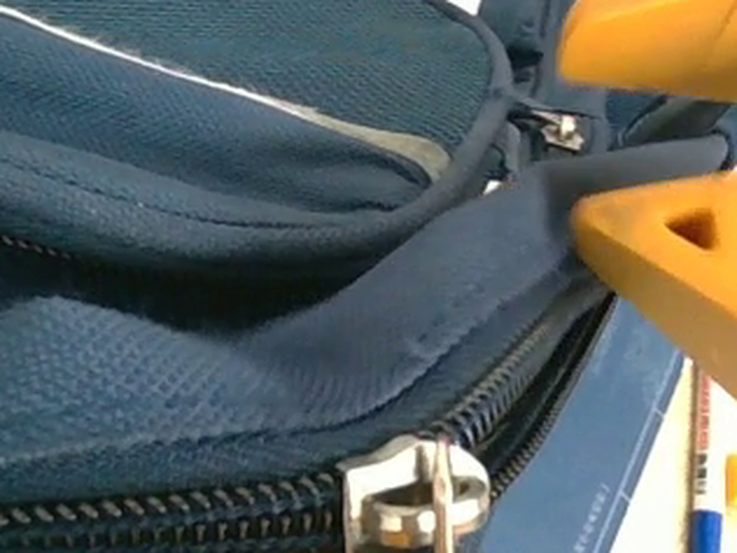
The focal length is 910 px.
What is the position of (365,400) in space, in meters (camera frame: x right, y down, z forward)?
(0.000, 0.013, 0.092)

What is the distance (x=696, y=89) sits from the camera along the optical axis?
0.416 ft

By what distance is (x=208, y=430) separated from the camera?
0.279ft

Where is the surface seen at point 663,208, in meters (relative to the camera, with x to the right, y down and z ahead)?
(0.033, -0.007, 0.099)

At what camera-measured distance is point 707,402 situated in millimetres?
437

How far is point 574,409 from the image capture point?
1.291 feet

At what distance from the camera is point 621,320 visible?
0.43 m

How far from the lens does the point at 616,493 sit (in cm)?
39.3

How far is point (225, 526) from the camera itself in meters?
0.09

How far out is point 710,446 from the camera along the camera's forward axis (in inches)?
16.74

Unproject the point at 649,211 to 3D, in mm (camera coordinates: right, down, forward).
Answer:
(31, -7, 100)

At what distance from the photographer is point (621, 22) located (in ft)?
0.36
